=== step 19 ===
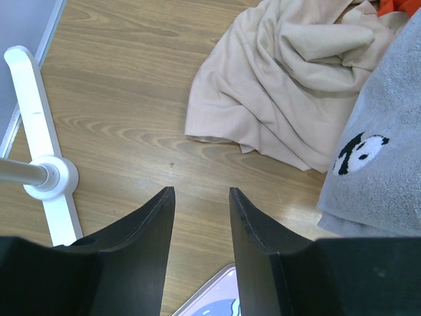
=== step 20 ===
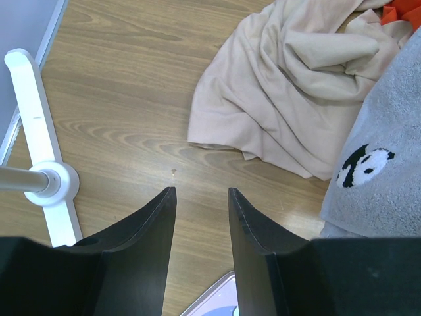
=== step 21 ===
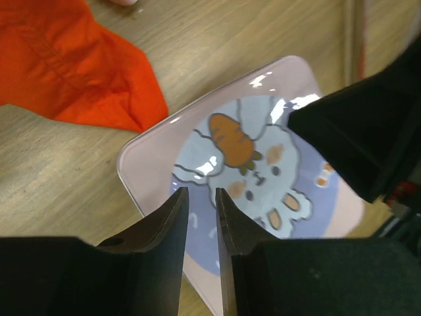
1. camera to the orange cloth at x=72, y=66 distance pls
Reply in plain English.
It's 15.0 cm away.
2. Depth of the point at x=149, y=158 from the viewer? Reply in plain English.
The camera is 18.1 cm from the point at x=149, y=158.
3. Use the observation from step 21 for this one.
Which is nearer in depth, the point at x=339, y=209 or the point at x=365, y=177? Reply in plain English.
Looks like the point at x=365, y=177.
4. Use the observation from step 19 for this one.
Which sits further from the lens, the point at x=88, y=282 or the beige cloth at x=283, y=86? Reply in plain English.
My answer is the beige cloth at x=283, y=86.
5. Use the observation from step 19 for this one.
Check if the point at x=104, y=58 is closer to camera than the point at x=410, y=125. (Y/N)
N
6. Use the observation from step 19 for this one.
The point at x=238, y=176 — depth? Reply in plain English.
The depth is 35.7 cm.
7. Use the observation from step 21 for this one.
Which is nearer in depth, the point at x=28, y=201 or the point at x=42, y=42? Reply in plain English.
That would be the point at x=42, y=42.
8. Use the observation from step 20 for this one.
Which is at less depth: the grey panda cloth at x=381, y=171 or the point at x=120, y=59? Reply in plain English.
the grey panda cloth at x=381, y=171
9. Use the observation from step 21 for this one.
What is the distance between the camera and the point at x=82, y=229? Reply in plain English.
About 23.4 cm.
